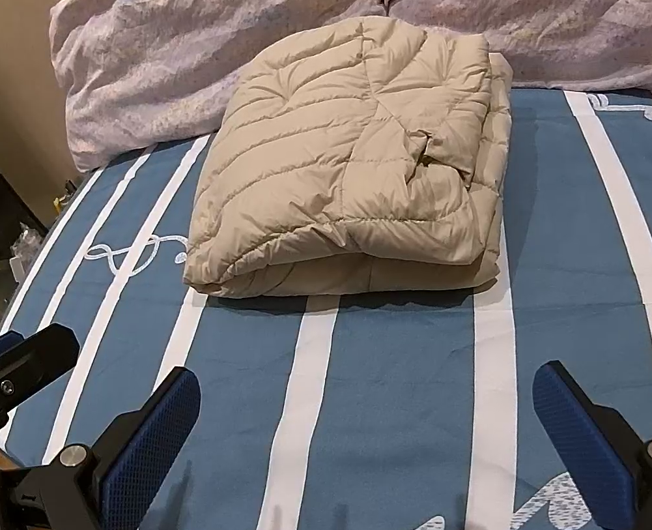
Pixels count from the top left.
The spot at pixel (542,175) is at a depth of 32.2 cm.
The spot at pixel (178,4) is at a depth of 45.8 cm.
Of the spot at pixel (75,277) and the spot at pixel (351,484), the camera is closer to the spot at pixel (351,484).
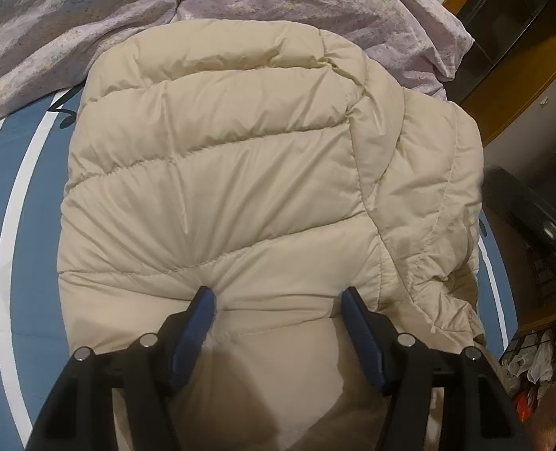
The spot at pixel (261,332) is at a depth of 10.5 cm.
The spot at pixel (197,239) is at a depth of 10.4 cm.
Of the spot at pixel (340,367) and the spot at pixel (438,77), the camera is closer to the spot at pixel (340,367).
